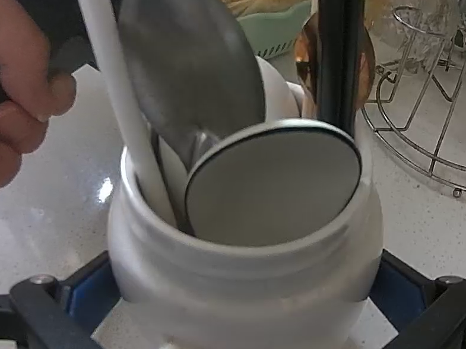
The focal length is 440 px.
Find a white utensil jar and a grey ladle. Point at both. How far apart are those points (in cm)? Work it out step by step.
White utensil jar: pixel (273, 311), depth ≈ 8.9 cm
Grey ladle: pixel (191, 59), depth ≈ 8.6 cm
Offset across the image ≈ 5.5 cm
Depth offset = 8.9 - 8.6 = 0.3 cm
Distance = √(offset across the image² + depth offset²) = √(5.5² + 0.3²) = 5.5 cm
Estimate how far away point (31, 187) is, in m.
0.266
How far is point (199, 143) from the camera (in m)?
0.091
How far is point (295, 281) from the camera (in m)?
0.088
